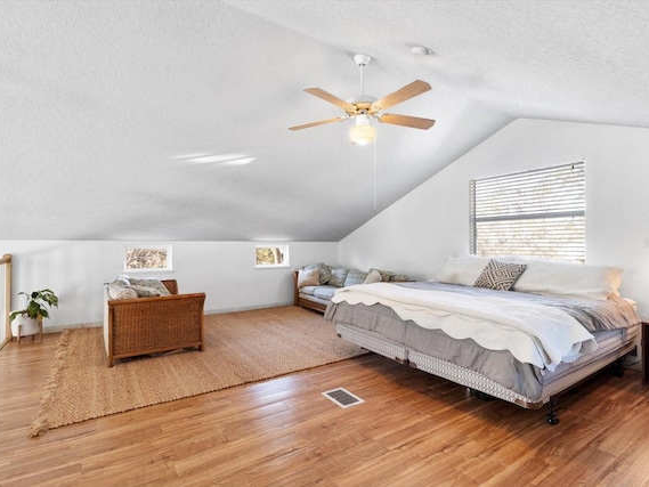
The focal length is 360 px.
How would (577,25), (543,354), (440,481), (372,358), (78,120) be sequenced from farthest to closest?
(372,358) → (78,120) → (543,354) → (440,481) → (577,25)

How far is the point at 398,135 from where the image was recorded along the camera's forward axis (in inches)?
172

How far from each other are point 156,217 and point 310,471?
4.10 metres

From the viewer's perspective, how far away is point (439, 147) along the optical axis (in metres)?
4.81

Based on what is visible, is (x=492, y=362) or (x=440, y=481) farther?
(x=492, y=362)

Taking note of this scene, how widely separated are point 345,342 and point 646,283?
3104 millimetres

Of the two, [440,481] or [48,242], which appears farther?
[48,242]

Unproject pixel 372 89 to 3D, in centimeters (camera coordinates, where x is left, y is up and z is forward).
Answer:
(-47, 151, 354)

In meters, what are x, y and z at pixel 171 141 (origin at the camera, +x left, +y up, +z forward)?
(1.54, 1.02, 3.63)

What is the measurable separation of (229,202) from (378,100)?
2959 millimetres

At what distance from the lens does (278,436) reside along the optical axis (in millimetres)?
2326

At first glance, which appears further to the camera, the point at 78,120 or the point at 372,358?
the point at 372,358

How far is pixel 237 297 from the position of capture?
633 centimetres

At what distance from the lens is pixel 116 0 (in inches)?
89.6

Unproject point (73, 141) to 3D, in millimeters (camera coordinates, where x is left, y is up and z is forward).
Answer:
(2338, 945, 3353)

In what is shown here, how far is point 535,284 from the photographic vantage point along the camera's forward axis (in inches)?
150

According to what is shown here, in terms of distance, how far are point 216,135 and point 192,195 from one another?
50.2 inches

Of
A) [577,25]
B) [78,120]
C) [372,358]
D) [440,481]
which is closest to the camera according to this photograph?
[577,25]

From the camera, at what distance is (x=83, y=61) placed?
2.63m

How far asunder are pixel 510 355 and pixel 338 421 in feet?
4.03

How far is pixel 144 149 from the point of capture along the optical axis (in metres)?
3.66

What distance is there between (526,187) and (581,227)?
80cm

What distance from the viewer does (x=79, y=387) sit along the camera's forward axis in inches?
120
